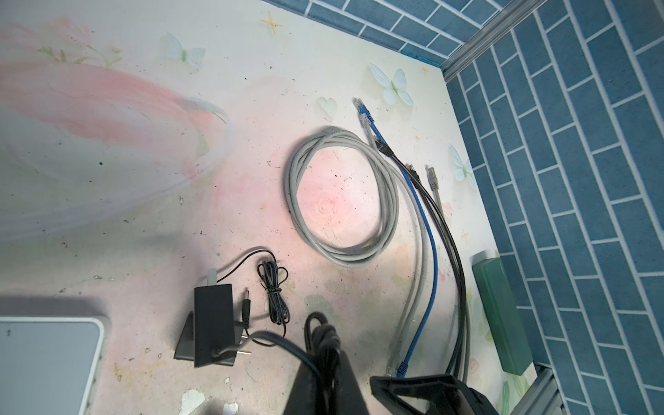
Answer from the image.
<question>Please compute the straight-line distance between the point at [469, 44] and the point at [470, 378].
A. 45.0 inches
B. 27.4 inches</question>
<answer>B. 27.4 inches</answer>
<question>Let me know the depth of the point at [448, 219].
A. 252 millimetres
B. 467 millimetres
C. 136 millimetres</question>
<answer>B. 467 millimetres</answer>
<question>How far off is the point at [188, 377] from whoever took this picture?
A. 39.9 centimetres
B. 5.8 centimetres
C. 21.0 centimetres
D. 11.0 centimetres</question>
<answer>C. 21.0 centimetres</answer>
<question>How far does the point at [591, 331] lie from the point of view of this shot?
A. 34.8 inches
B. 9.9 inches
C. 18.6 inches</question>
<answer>C. 18.6 inches</answer>
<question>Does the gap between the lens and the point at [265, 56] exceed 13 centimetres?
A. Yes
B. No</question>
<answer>A. Yes</answer>
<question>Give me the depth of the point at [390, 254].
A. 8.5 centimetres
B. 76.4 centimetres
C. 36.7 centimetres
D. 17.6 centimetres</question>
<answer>C. 36.7 centimetres</answer>
